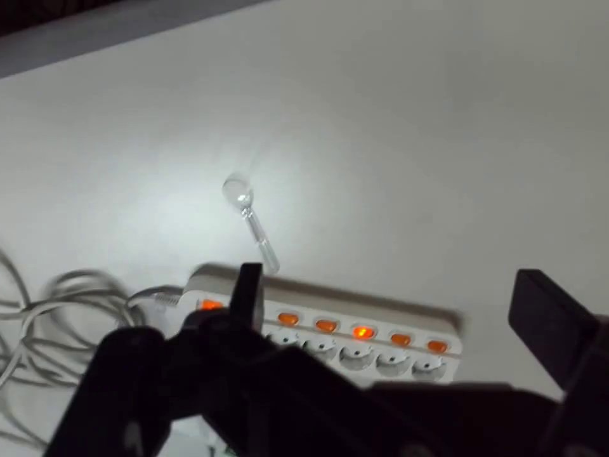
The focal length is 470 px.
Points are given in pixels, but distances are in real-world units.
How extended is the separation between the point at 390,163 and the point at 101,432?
41.8 cm

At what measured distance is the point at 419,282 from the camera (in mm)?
520

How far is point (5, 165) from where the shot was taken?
46.3 cm

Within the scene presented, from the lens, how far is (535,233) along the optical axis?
1.635ft

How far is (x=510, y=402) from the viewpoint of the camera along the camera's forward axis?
0.09 meters

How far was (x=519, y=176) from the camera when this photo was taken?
472 millimetres

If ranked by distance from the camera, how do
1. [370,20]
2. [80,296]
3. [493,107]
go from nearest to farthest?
[370,20]
[493,107]
[80,296]

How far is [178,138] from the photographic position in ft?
1.49

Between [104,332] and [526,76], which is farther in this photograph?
[104,332]

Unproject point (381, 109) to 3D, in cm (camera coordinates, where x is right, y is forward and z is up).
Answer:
(7.4, 44.5, 11.4)

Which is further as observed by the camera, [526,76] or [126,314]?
[126,314]

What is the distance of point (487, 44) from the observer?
1.389 ft

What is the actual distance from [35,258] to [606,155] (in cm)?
60.1

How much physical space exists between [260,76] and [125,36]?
124mm

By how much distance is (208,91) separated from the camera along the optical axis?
436mm

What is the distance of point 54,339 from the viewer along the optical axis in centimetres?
54.4

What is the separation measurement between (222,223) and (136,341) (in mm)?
390

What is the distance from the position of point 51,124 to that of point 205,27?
0.581 feet

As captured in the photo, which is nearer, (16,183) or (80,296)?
(16,183)

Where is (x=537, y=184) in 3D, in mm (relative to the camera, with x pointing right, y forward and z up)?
(238, 476, 45)

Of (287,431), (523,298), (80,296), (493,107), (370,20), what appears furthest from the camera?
(80,296)

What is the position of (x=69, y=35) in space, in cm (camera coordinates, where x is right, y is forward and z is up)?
(-21.0, 41.6, 17.3)

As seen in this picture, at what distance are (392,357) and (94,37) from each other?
17.37 inches
